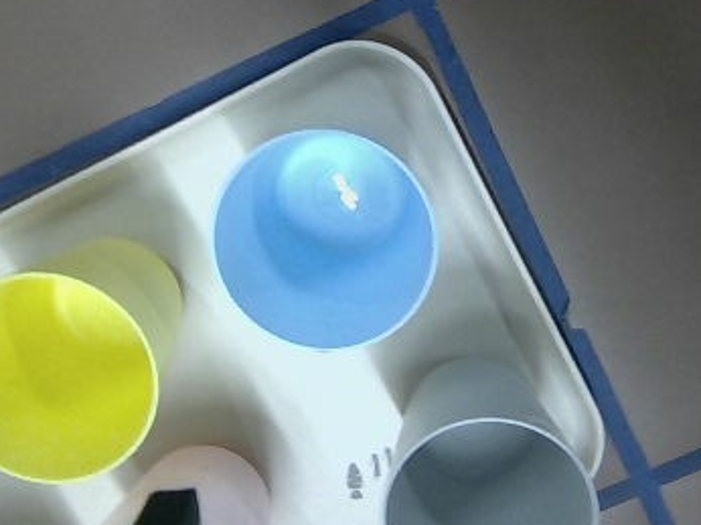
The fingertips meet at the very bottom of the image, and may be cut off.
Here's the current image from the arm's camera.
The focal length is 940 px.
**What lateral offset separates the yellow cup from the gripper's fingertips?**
left 0.155 meters

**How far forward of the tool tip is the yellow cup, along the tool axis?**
0.204 meters

